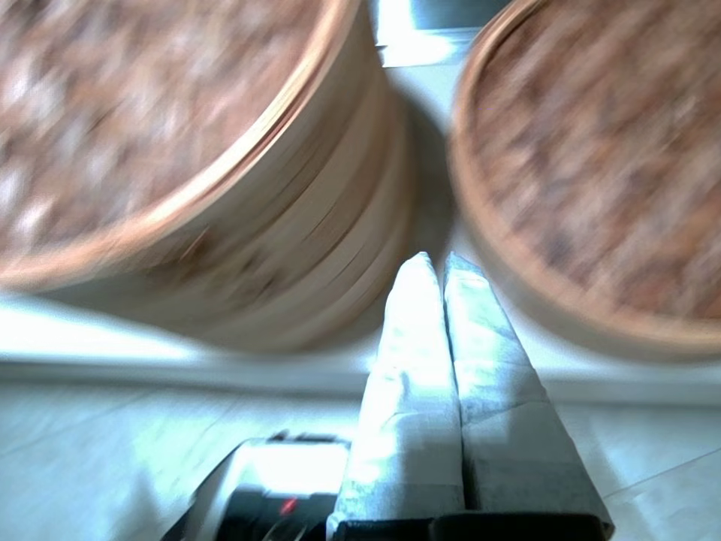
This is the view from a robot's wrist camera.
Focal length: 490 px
<question>Using depth, how far is the spot at (194,244) from the spot at (687,373)? (Unit: mm) A rough figure will do.</question>
<answer>The distance separating the spot at (194,244) and the spot at (687,373) is roughly 347mm.</answer>
<question>Distance of the spot at (488,169) from camera < 580mm? (yes/no)</question>
<answer>Yes</answer>
<question>quick q: the spot at (687,373) farther from cam than the spot at (194,244)? (yes/no)</question>
<answer>Yes</answer>
<question>What is the distance between the camera and the spot at (330,340)? (Unit: mm) A rough figure will do.</question>
<answer>The camera sees the spot at (330,340) at a depth of 391mm.</answer>
<question>Check: the spot at (316,334) nearer than 100mm to camera? (yes/no)</question>
<answer>No</answer>
<question>How far is the spot at (488,169) away from the spot at (316,334)? (Unit: mm) A rough figure will do.</question>
<answer>The distance of the spot at (488,169) from the spot at (316,334) is about 164mm.</answer>
